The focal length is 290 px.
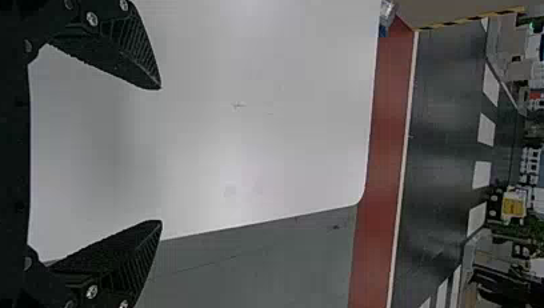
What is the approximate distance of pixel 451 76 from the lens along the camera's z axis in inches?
151.10

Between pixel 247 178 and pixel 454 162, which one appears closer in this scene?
pixel 247 178

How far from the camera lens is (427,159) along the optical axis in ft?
11.001

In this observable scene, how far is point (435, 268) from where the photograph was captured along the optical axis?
3948mm

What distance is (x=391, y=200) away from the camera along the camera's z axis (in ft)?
8.811

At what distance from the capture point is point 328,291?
2.037m

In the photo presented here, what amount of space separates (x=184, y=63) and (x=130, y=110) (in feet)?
0.226

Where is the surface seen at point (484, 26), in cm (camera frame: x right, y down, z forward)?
(382.2, -230.4, 515.1)

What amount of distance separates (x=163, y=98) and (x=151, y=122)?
0.025 m

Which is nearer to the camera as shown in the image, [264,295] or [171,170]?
[171,170]

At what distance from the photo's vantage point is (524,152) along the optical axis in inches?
404.13

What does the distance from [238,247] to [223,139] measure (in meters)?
1.208

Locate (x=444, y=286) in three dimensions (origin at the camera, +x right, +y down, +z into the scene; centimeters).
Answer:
(267.0, 204.5, 444.3)

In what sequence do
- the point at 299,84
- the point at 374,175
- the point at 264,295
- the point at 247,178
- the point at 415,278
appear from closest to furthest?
1. the point at 247,178
2. the point at 299,84
3. the point at 264,295
4. the point at 374,175
5. the point at 415,278

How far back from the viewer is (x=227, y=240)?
137.2 centimetres

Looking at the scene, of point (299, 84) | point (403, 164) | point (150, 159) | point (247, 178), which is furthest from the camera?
point (403, 164)

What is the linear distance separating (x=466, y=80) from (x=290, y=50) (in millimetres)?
5098

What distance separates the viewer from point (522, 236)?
6.579 meters

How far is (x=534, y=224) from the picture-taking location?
7141 millimetres

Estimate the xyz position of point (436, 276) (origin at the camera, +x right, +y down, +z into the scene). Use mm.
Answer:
(2320, 1732, 4051)

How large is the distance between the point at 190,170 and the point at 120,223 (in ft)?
0.254

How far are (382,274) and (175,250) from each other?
218.0 centimetres

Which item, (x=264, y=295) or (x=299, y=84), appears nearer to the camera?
(x=299, y=84)
